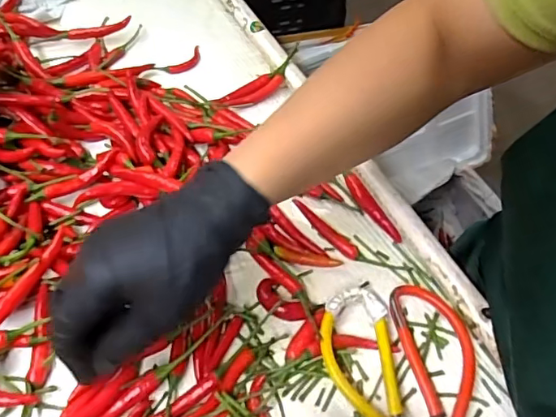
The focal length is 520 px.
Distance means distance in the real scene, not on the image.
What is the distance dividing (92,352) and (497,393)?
0.260 metres

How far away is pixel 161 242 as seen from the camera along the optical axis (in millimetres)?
275

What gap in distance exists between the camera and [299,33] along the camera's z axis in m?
1.174

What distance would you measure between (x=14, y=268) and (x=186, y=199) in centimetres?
15.9

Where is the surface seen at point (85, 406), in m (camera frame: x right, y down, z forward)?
(-0.116, 0.118, 0.334)

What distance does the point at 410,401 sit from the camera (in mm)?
364

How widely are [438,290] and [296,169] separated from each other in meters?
0.168

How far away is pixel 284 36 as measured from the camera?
3.757 ft

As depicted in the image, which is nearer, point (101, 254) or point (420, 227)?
point (101, 254)

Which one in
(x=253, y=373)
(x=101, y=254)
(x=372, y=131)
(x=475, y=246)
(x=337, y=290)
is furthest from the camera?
(x=475, y=246)

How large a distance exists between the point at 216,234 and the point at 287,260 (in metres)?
0.139

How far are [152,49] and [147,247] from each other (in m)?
0.353

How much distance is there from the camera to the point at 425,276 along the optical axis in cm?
41.1

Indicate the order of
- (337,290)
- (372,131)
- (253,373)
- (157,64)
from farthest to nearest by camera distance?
(157,64) → (337,290) → (253,373) → (372,131)

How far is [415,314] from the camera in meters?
0.397

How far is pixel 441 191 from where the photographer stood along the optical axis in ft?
4.327

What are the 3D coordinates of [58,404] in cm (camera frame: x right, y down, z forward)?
(-13.9, 12.2, 34.9)

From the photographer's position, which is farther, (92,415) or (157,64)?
(157,64)

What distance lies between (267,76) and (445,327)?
27.9cm

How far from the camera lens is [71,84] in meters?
0.486

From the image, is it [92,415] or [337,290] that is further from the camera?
[337,290]

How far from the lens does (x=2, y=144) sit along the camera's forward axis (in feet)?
1.380

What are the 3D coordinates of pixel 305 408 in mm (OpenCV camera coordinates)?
(17, 126, 357)
